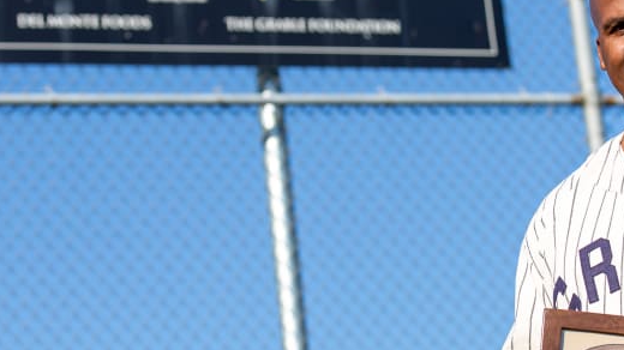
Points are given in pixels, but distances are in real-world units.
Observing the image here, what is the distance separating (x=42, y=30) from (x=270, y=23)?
0.73m

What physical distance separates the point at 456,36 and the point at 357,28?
13.7 inches

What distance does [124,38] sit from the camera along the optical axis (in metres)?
5.22

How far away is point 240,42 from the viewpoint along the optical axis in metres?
5.29

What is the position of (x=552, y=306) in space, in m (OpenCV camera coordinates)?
(0.36, 0.19, 2.44)

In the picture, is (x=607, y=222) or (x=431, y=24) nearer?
(x=607, y=222)

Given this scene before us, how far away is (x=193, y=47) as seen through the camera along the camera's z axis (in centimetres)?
526

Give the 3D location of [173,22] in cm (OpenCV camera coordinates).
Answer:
(-44, -49, 529)

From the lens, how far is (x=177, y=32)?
5276 millimetres

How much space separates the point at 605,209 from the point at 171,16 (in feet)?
10.2

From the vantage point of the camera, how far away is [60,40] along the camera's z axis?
5170mm

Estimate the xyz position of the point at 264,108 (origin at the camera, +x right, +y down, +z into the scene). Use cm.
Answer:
(-15, -21, 512)

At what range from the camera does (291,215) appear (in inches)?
198

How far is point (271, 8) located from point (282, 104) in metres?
0.42

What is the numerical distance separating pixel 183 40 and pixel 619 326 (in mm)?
3317

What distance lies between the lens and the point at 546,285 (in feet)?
8.14

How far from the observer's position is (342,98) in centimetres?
518

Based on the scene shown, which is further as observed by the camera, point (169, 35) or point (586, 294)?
point (169, 35)

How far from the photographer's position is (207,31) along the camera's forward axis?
17.4 feet

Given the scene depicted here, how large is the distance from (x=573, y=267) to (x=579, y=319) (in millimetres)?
261

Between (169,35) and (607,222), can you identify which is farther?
(169,35)
